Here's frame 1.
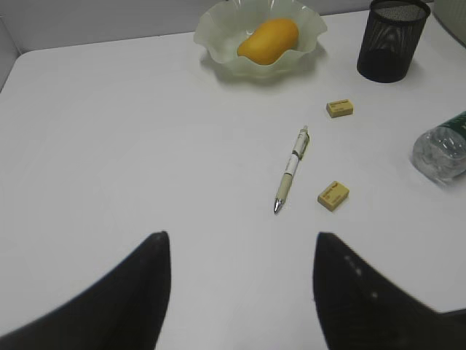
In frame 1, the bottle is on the right.
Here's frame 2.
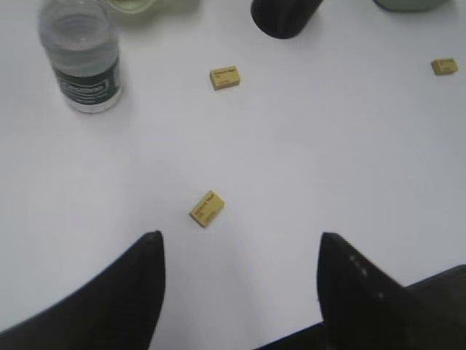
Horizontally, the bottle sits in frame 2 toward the left.
